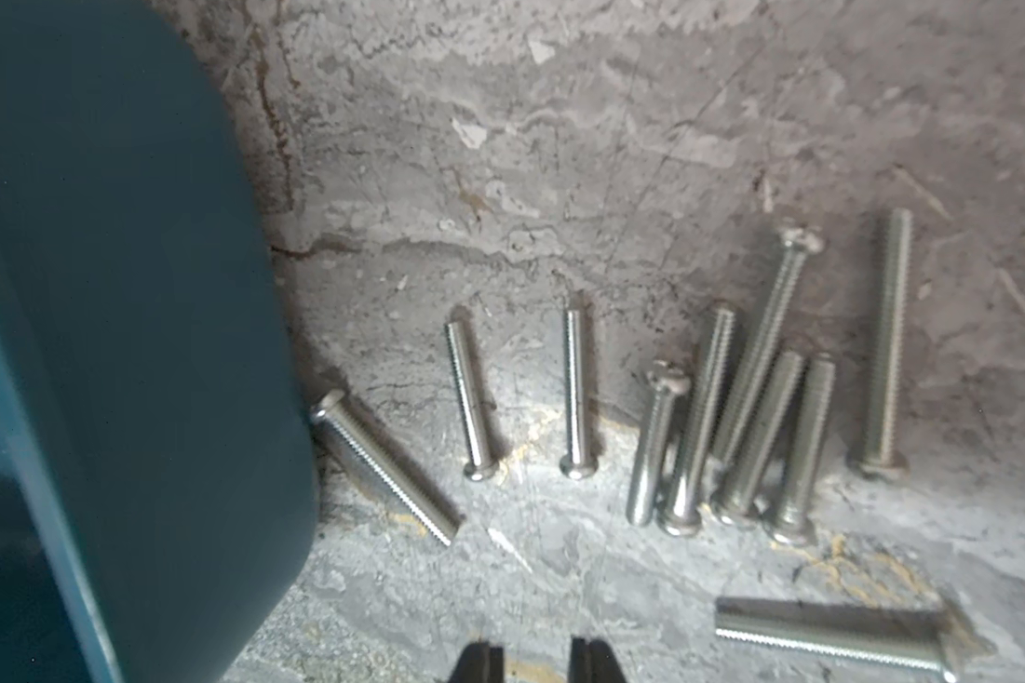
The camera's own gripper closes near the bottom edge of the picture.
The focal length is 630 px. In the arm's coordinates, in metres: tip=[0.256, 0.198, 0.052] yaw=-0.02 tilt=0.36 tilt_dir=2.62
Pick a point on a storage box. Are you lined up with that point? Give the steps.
Storage box: pixel (73, 252)
Going straight down, the gripper lands at: (611, 513)
Gap right in the picture ≈ -0.070 m
Gap up in the picture ≈ 0.058 m
Picture right, in the arm's axes = (cos(yaw), sin(yaw)) = (cos(-0.02), sin(-0.02)) = (1.000, -0.020)
Picture up, in the arm's axes = (-sin(yaw), cos(yaw)) = (0.020, 1.000)
Move = gap right × picture right + gap up × picture up = -0.070 × (1.000, -0.020) + 0.058 × (0.020, 1.000) = (-0.069, 0.059) m
New position = tip + move = (0.256, 0.198) + (-0.069, 0.059) = (0.187, 0.257) m
Distance to move = √((-0.069)² + 0.059²) = 0.091 m
Lined up (within 0.02 m)? 0.091 ≥ 0.02, so no
